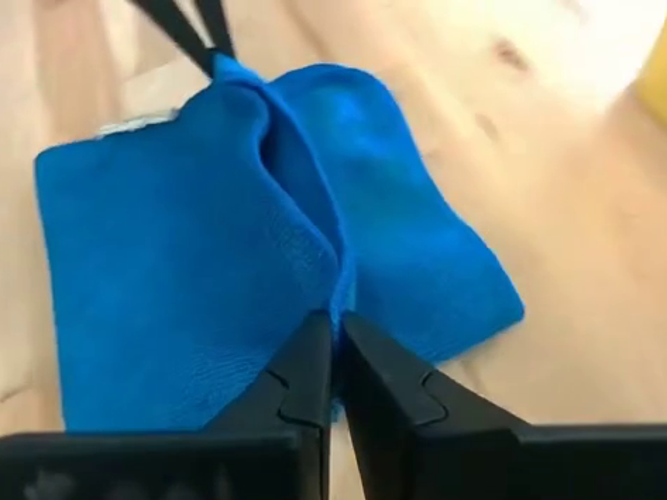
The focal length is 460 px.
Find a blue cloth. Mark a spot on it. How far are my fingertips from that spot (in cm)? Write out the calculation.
Where the fingertips would meet: pixel (345, 331), depth: about 10.9 cm
Blue cloth: pixel (241, 216), depth: about 17.0 cm
Forward = object depth - fingertip depth = 17.0 - 10.9 = 6.1 cm
Right of the fingertips: about -3.2 cm
Down from the fingertips: about -3.2 cm
Straight-line distance = sqrt(forward^2 + right^2 + down^2) = sqrt(6.1^2 + (-3.2)^2 + (-3.2)^2) = 7.6 cm
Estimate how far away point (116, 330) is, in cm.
17.0
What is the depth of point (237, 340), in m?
0.157
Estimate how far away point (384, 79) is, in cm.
21.0
